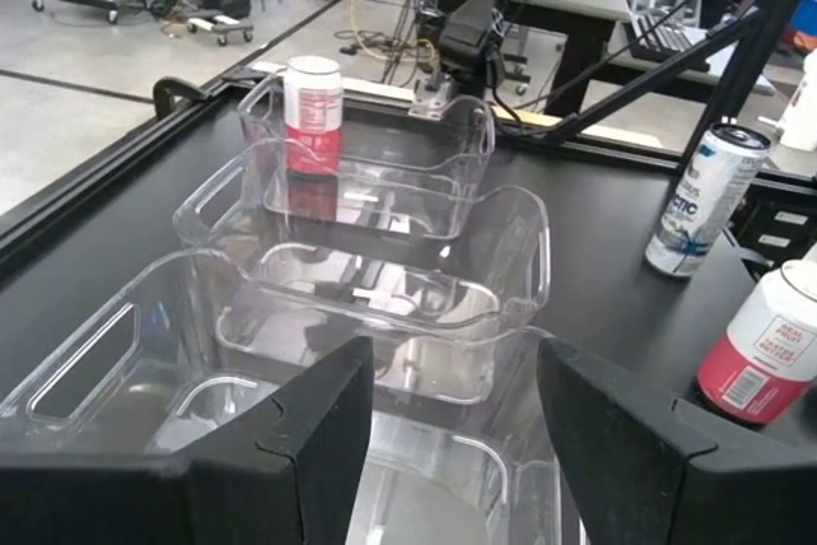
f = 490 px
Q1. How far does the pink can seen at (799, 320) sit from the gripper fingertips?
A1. About 0.326 m straight-line.

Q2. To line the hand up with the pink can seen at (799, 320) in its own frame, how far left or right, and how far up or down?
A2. You'd move 0.245 m to the right and 0.082 m down.

